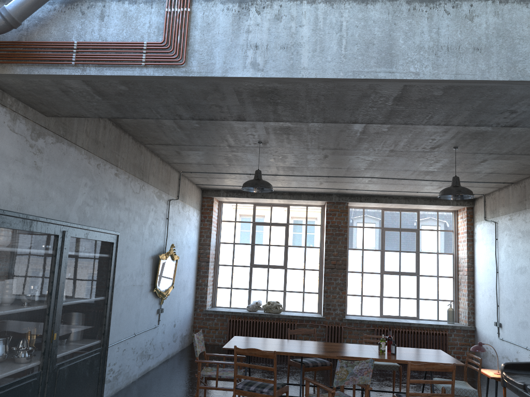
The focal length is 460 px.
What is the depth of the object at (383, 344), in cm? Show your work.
Endpoints: (383, 335), (383, 353)
Real size ≈ 25.1 cm
Size in pixels = 353 - 335 = 18 px
Distance from the camera = focal length * real size / size in pixels = 460 * 25.1 / 18 = 641.4 cm
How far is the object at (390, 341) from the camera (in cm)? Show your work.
Endpoints: (389, 329), (390, 352)
Real size ≈ 32.8 cm
Size in pixels = sqrt((390 - 389)^2 + (352 - 329)^2) = 23 px
Distance from the camera = focal length * real size / size in pixels = 460 * 32.8 / 23 = 656.0 cm
